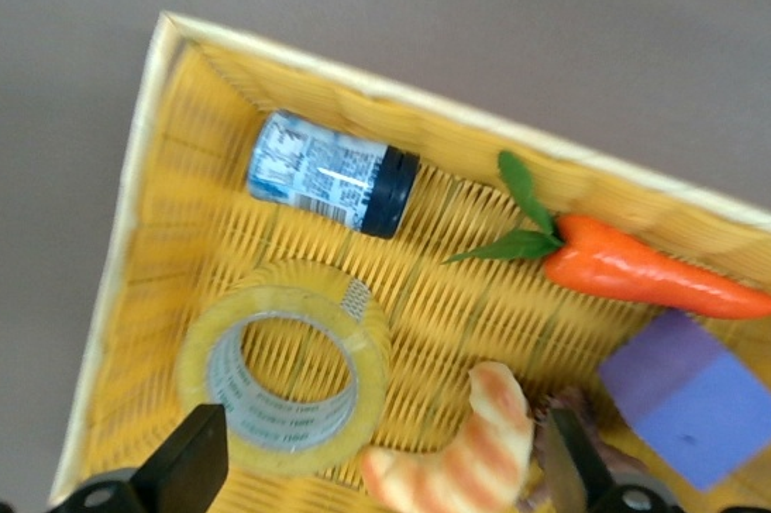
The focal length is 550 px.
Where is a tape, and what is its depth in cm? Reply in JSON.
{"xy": [281, 437], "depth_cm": 31.1}
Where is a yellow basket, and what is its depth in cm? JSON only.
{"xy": [190, 230], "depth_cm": 31.1}
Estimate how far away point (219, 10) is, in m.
0.307
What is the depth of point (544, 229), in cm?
29.7
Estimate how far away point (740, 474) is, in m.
0.317
